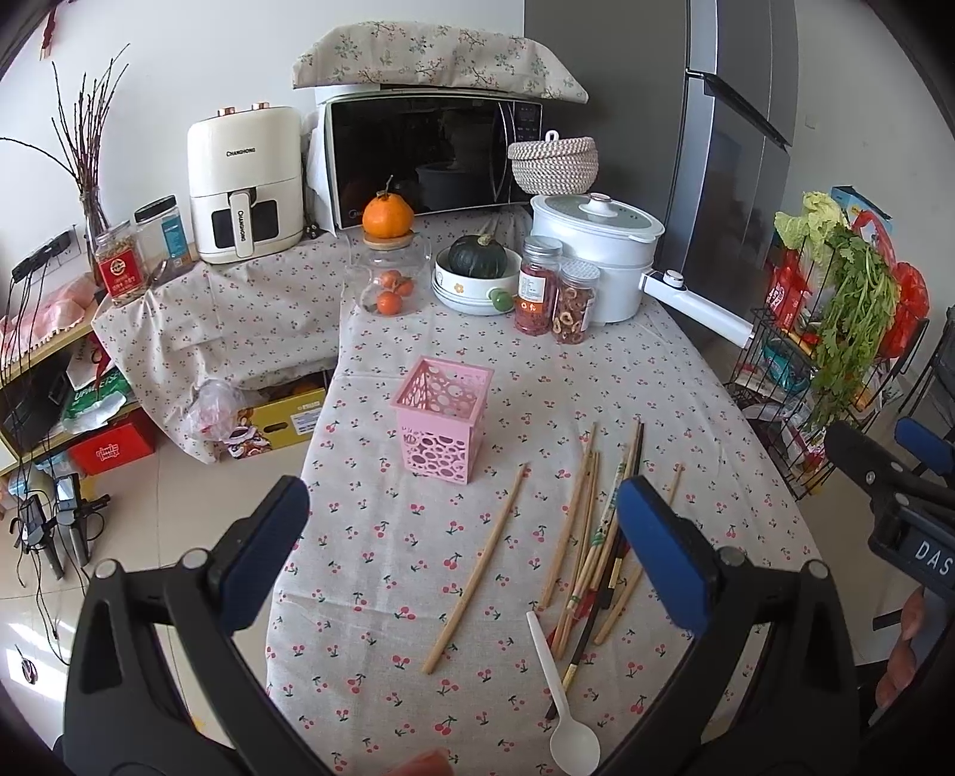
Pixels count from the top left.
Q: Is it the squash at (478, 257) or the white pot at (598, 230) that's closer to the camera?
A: The white pot.
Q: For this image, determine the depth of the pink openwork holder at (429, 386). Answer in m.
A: 0.386 m.
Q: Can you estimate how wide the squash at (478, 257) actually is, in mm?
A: 98 mm.
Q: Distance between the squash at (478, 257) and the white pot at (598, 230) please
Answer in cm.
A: 19.6 cm.
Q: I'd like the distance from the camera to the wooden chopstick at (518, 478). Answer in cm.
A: 36.9 cm.
